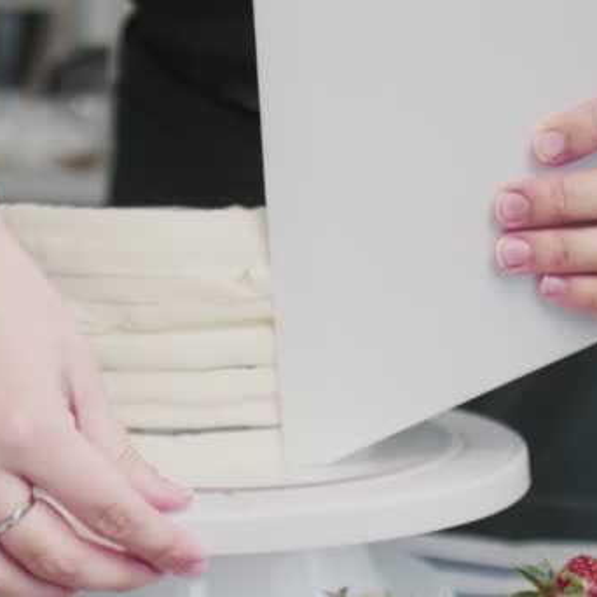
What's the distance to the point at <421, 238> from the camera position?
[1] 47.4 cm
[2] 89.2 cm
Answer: 2
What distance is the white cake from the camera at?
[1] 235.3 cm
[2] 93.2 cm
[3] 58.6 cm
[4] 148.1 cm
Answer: 2
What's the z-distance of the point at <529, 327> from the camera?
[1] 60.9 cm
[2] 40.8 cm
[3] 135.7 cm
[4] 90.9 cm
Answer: 4
